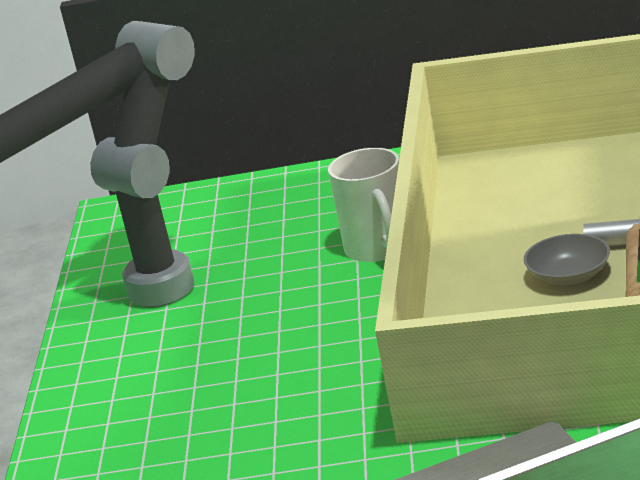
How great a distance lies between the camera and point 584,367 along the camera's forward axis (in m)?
1.547

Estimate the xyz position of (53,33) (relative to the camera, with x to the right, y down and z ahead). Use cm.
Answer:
(-61.3, -47.5, 405.9)

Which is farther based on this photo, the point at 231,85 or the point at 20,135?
the point at 231,85

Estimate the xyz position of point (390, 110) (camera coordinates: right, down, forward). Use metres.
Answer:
(0.095, -0.175, 2.384)

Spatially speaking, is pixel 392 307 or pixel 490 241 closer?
pixel 392 307

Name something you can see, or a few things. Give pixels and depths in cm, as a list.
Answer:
- bowl [567, 258]: 183.0 cm

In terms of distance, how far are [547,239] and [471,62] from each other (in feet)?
1.000

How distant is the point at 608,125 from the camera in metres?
2.072

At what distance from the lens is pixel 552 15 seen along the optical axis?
91.36 inches

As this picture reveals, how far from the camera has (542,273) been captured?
177.4 cm

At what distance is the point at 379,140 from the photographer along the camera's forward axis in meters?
2.405

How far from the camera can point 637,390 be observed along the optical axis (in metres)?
1.553

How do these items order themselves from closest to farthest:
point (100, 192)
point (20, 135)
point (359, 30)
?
point (20, 135)
point (359, 30)
point (100, 192)

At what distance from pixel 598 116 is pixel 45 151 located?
7.598 feet

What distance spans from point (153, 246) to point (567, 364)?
53.8 cm

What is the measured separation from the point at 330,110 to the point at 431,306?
2.087 ft

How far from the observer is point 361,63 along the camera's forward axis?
7.717 feet

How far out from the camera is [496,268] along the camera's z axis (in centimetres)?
184.9
